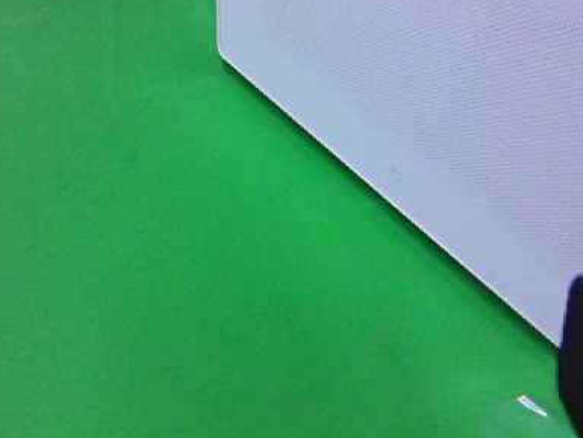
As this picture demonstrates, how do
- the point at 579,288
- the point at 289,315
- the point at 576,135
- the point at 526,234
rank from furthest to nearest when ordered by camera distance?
1. the point at 289,315
2. the point at 526,234
3. the point at 576,135
4. the point at 579,288

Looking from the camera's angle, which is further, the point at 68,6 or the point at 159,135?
the point at 68,6

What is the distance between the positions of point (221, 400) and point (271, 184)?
0.474ft

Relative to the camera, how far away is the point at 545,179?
0.342 metres

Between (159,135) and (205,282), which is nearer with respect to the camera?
(205,282)

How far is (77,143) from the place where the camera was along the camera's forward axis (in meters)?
0.492

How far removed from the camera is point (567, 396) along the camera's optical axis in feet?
0.419

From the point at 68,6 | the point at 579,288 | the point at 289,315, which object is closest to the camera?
the point at 579,288

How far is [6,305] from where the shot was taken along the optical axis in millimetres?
418

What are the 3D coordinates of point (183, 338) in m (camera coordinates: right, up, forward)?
(-0.058, -0.064, 0.411)

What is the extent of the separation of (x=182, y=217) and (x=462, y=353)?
0.588 ft

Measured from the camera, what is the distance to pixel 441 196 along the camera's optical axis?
16.26 inches

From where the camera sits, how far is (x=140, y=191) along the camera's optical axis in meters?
0.469

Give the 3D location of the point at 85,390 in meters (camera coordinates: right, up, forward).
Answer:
(-0.105, -0.087, 0.392)

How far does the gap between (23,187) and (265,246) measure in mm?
159

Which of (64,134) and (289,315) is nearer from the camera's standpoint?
(289,315)

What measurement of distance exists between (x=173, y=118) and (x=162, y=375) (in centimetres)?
18.6

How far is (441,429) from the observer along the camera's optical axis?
389mm

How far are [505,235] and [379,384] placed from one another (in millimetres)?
100

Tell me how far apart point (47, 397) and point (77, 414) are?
0.062 feet

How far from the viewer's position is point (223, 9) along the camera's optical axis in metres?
0.494

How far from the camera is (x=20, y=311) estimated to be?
416mm

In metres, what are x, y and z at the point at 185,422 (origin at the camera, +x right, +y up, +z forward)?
(-0.053, -0.100, 0.385)
